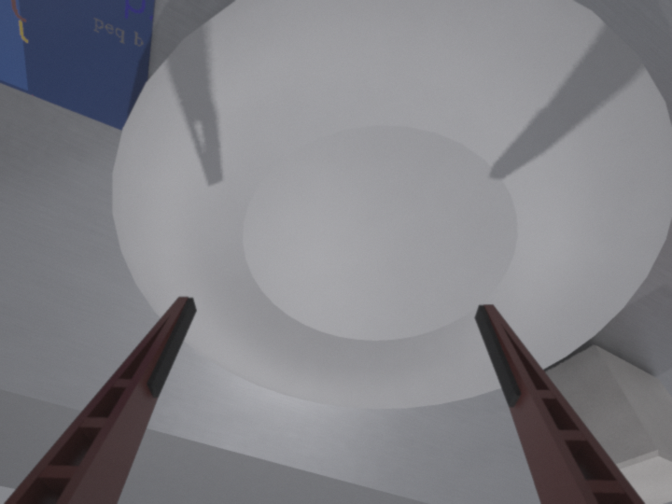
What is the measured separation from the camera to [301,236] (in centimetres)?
12.9

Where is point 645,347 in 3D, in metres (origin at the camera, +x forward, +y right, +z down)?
(0.164, 0.138, 0.043)

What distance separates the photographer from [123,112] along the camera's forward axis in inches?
4.25

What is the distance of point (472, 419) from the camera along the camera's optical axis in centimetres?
21.2

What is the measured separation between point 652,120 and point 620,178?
1.7 centimetres

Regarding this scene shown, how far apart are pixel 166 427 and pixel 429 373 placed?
17.7 cm

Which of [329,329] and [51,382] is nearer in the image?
[329,329]

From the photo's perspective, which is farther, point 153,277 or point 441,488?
point 441,488

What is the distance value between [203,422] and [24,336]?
0.107m

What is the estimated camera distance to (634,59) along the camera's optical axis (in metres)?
0.080

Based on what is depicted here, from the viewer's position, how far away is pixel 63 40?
9.7 cm

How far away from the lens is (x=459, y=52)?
84 mm

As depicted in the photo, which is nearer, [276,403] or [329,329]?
[329,329]

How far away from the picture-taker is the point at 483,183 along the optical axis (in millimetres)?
113

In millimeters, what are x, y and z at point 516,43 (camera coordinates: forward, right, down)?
(81, 39, -46)

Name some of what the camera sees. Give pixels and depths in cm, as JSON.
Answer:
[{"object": "block", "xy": [623, 416], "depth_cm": 14.2}, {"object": "plate", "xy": [393, 189], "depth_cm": 11.6}]

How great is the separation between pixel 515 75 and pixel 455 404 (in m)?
0.172

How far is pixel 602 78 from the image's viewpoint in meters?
0.083
